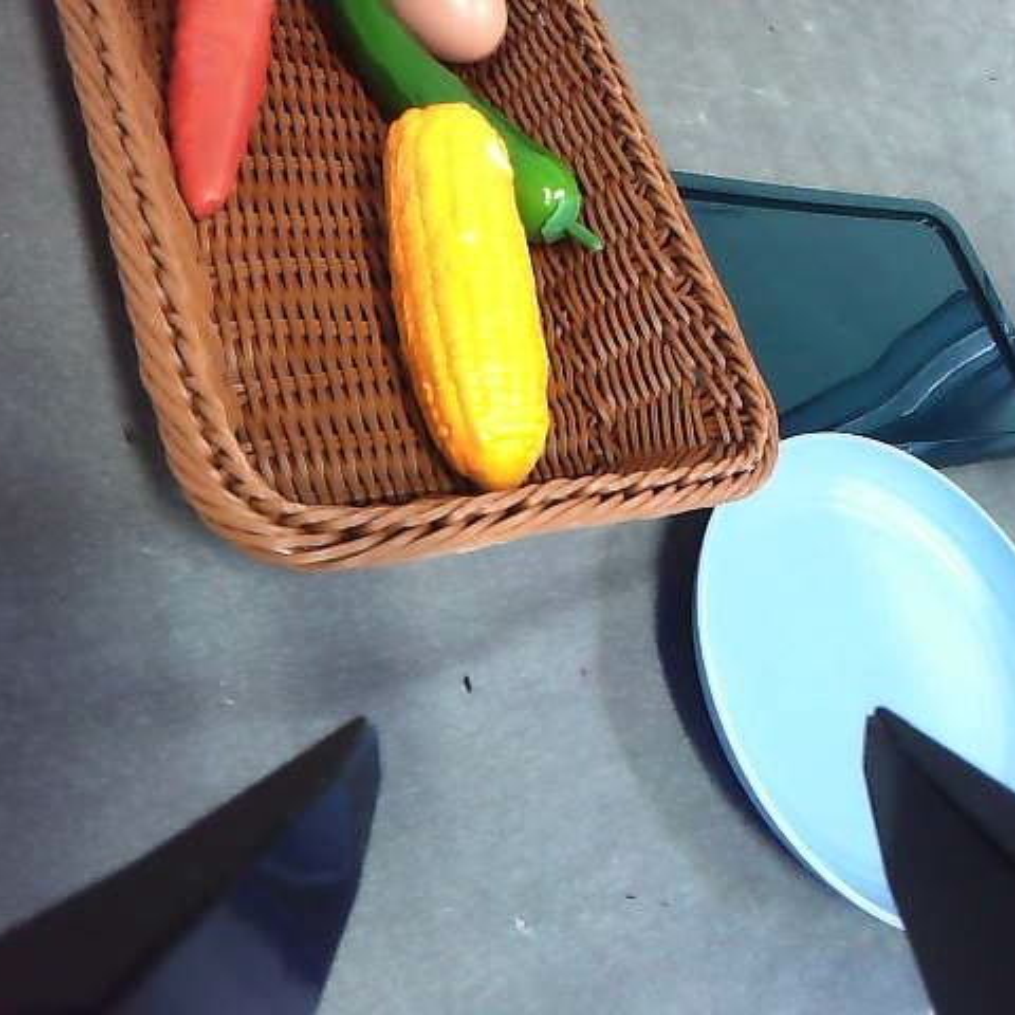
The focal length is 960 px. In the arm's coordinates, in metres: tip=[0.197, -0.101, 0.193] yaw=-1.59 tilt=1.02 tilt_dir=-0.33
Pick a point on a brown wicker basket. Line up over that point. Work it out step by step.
Brown wicker basket: pixel (297, 443)
Going straight down, the gripper lands at: (326, 954)
Gap right in the picture ≈ -0.038 m
Gap up in the picture ≈ 0.141 m
Picture right, in the arm's axes = (cos(yaw), sin(yaw)) = (cos(-1.59), sin(-1.59)) = (-0.019, -1.000)
Picture up, in the arm's axes = (-sin(yaw), cos(yaw)) = (1.000, -0.019)
Move = gap right * picture right + gap up * picture up = -0.038 * (-0.019, -1.000) + 0.141 * (1.000, -0.019) = (0.142, 0.035) m
New position = tip + move = (0.197, -0.101) + (0.142, 0.035) = (0.339, -0.066) m
Distance to move = sqrt(0.142^2 + 0.035^2) = 0.146 m
Already lined up (within 0.02 m)? 0.146 >= 0.02, so no
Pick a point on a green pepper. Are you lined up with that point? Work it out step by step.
Green pepper: pixel (404, 79)
Going straight down, the gripper lands at: (326, 954)
Gap right in the picture ≈ -0.032 m (as if seen from straight overhead; perspective puts the point's pixel right of the landing spot)
Gap up in the picture ≈ 0.294 m
Picture right, in the arm's axes = (cos(yaw), sin(yaw)) = (cos(-1.59), sin(-1.59)) = (-0.019, -1.000)
Picture up, in the arm's axes = (-sin(yaw), cos(yaw)) = (1.000, -0.019)
Move = gap right * picture right + gap up * picture up = -0.032 * (-0.019, -1.000) + 0.294 * (1.000, -0.019) = (0.295, 0.026) m
New position = tip + move = (0.197, -0.101) + (0.295, 0.026) = (0.492, -0.075) m
Distance to move = sqrt(0.295^2 + 0.026^2) = 0.296 m
Lined up (within 0.02 m)? 0.296 >= 0.02, so no
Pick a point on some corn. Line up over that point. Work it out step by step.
Corn: pixel (466, 301)
Going straight down, the gripper lands at: (326, 954)
Gap right in the picture ≈ -0.001 m
Gap up in the picture ≈ 0.178 m
Picture right, in the arm's axes = (cos(yaw), sin(yaw)) = (cos(-1.59), sin(-1.59)) = (-0.019, -1.000)
Picture up, in the arm's axes = (-sin(yaw), cos(yaw)) = (1.000, -0.019)
Move = gap right * picture right + gap up * picture up = -0.001 * (-0.019, -1.000) + 0.178 * (1.000, -0.019) = (0.178, -0.002) m
New position = tip + move = (0.197, -0.101) + (0.178, -0.002) = (0.375, -0.103) m
Distance to move = sqrt(0.178^2 + (-0.002)^2) = 0.178 m
Already lined up (within 0.02 m)? 0.178 >= 0.02, so no
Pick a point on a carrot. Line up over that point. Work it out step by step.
Carrot: pixel (220, 53)
Going straight down, the gripper lands at: (326, 954)
Gap right in the picture ≈ -0.091 m
Gap up in the picture ≈ 0.253 m
Picture right, in the arm's axes = (cos(yaw), sin(yaw)) = (cos(-1.59), sin(-1.59)) = (-0.019, -1.000)
Picture up, in the arm's axes = (-sin(yaw), cos(yaw)) = (1.000, -0.019)
Move = gap right * picture right + gap up * picture up = -0.091 * (-0.019, -1.000) + 0.253 * (1.000, -0.019) = (0.255, 0.086) m
New position = tip + move = (0.197, -0.101) + (0.255, 0.086) = (0.452, -0.015) m
Distance to move = sqrt(0.255^2 + 0.086^2) = 0.269 m
Already lined up (within 0.02 m)? 0.269 >= 0.02, so no
